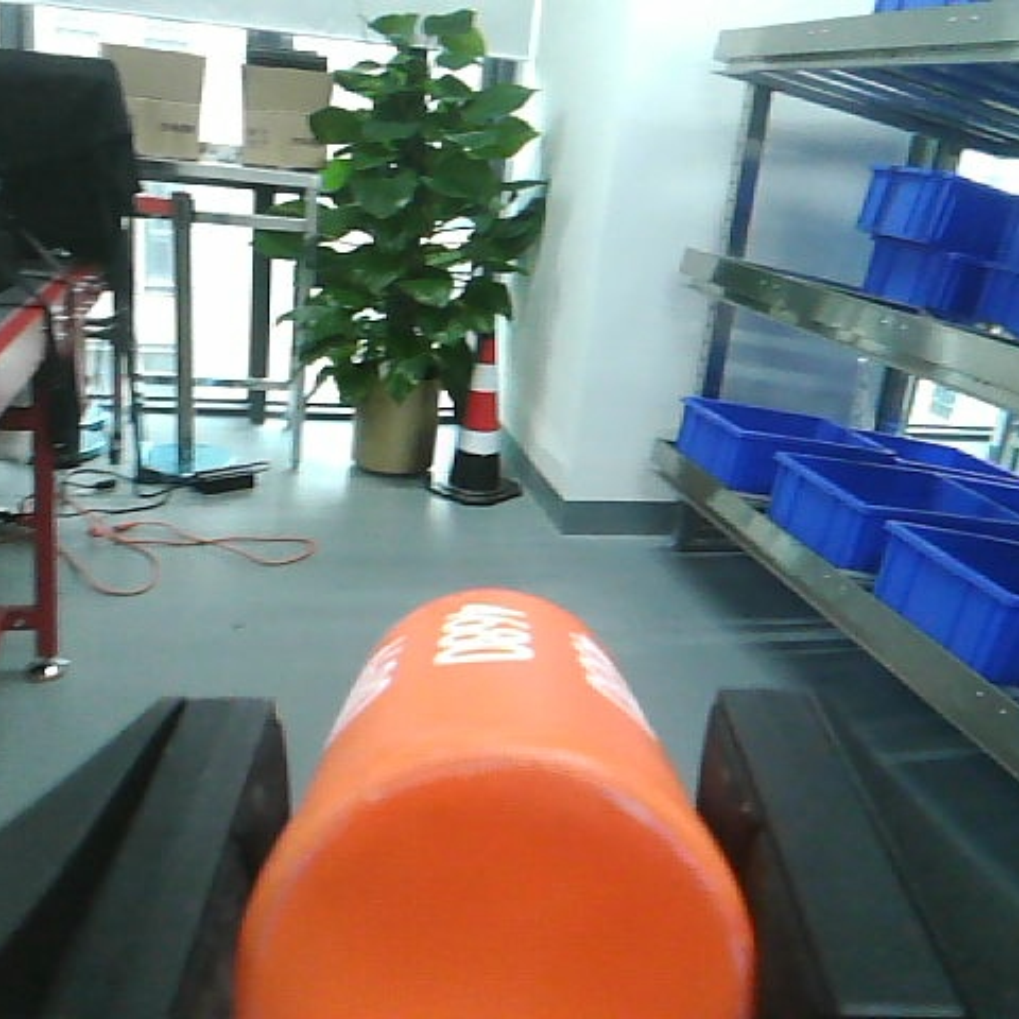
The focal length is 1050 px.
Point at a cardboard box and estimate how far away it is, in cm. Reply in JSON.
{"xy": [281, 96], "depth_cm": 276.5}
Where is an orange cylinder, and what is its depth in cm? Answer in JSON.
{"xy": [493, 854], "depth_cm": 8.6}
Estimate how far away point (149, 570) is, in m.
2.391
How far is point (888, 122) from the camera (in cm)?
254.4
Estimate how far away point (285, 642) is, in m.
2.158
